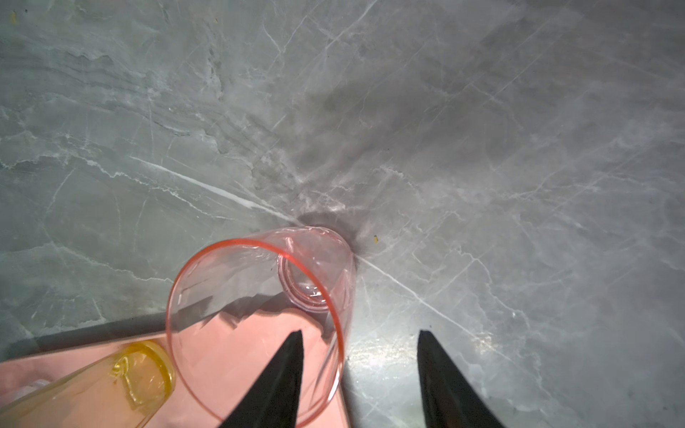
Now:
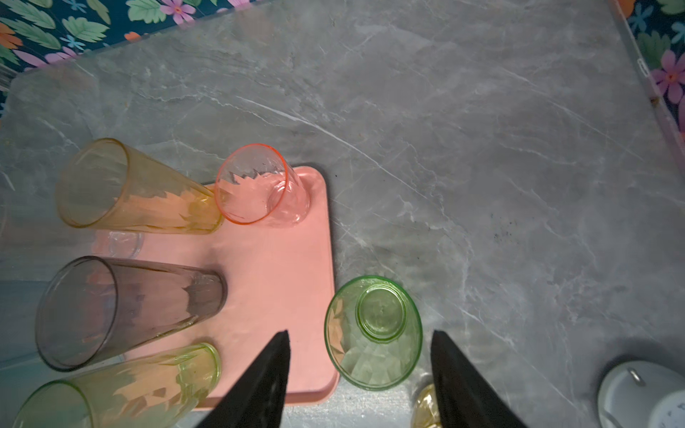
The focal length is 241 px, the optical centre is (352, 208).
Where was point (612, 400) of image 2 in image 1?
out of view
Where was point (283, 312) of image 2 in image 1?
out of view
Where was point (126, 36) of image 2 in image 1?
out of view
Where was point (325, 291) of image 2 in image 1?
out of view
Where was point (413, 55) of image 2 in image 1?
[476, 49]
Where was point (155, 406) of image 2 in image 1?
out of view
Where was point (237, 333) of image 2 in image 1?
out of view
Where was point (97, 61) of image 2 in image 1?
out of view
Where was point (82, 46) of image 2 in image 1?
out of view
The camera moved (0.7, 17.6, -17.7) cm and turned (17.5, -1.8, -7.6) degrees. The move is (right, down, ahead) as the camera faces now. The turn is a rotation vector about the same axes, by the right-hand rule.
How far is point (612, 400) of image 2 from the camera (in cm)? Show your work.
In image 1: out of view, so can't triangulate
Depth ≈ 21.8 cm
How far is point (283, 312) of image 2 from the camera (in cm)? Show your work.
In image 1: out of view, so can't triangulate
Depth ≈ 31.1 cm
